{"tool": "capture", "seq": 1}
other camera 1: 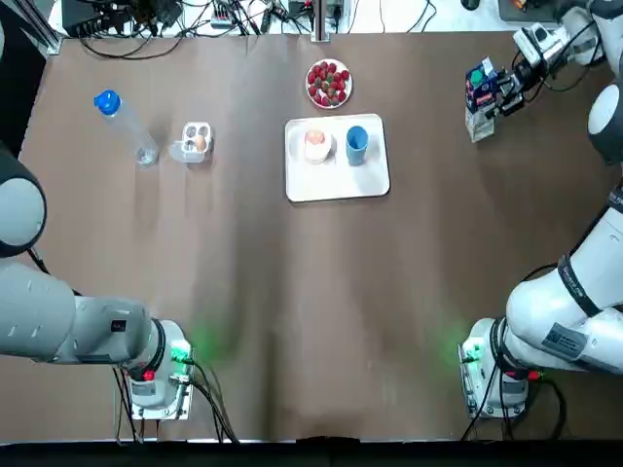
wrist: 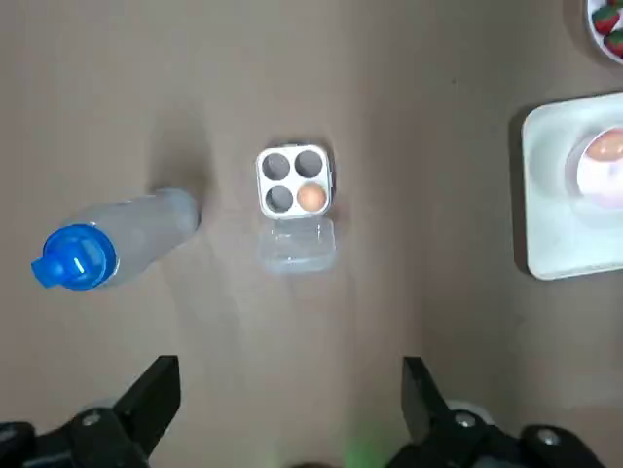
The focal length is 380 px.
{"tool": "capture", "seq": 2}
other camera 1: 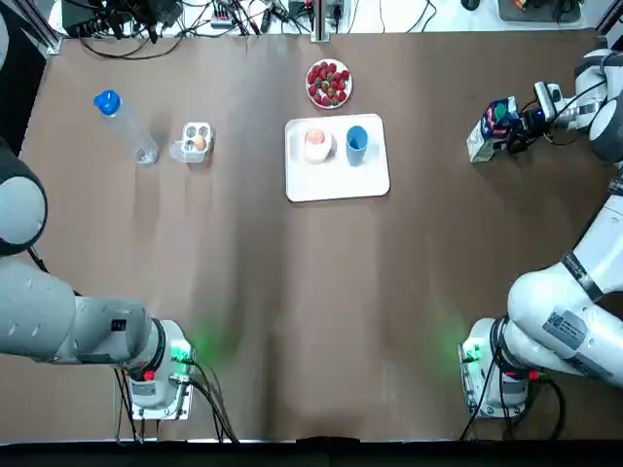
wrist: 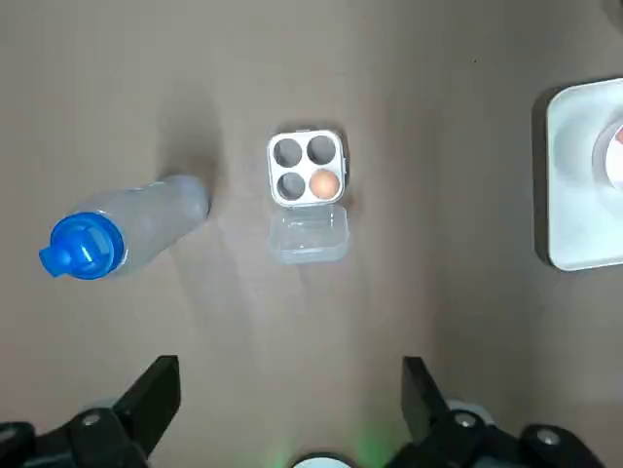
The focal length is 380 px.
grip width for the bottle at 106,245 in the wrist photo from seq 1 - 88mm
